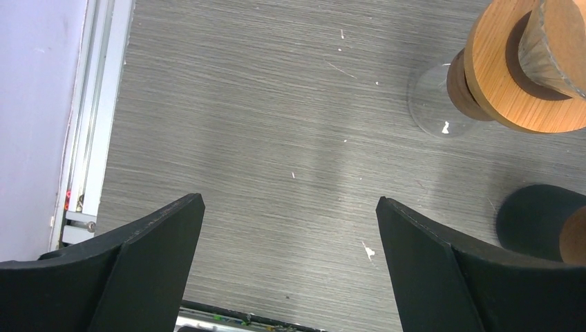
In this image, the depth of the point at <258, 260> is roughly 34 cm.
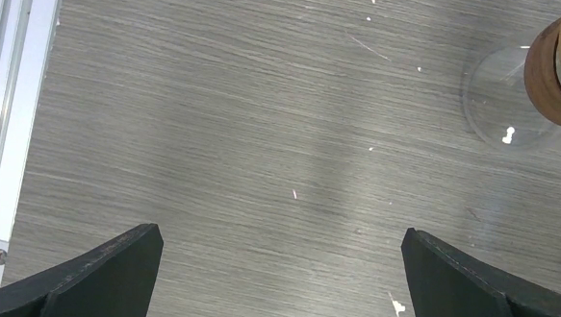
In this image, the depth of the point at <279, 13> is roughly 34 cm.
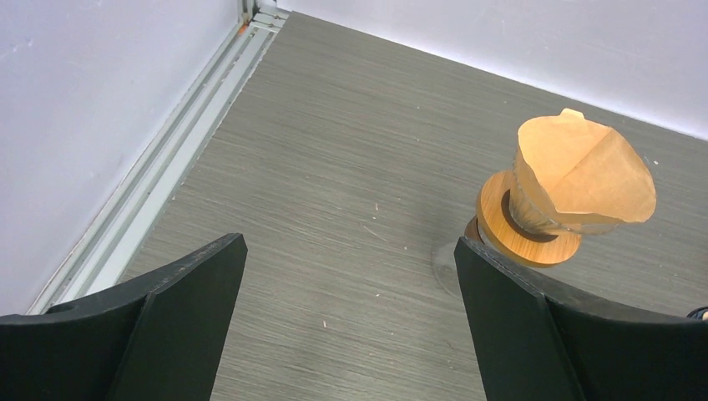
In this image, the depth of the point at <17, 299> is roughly 37 cm.
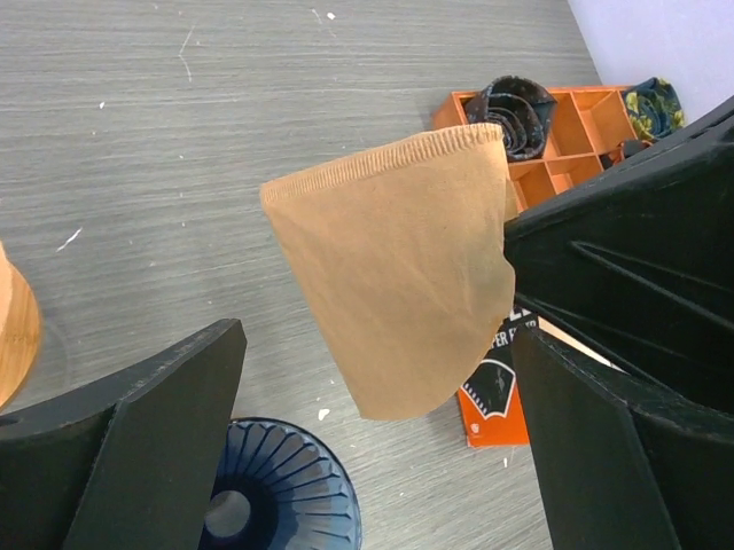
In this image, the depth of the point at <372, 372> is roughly 20 cm.
